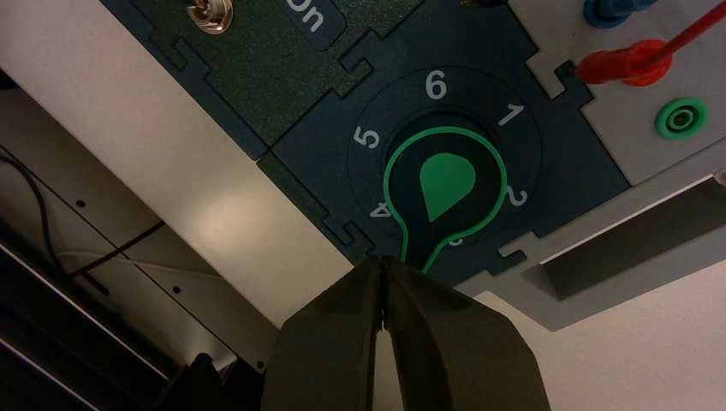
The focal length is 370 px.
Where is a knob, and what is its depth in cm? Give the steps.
Pixel: (445, 184)
Edges: (395, 218), (495, 147)
Apparent size = √((495 - 395)² + (218 - 147)²) = 123 px
Physical size ≈ 4.1 cm
Depth = focal length × physical size / apparent size = 370 × 4.1 / 123 = 12.3 cm
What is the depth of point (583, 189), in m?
0.136
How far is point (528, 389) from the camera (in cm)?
6.7
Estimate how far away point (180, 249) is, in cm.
47.6
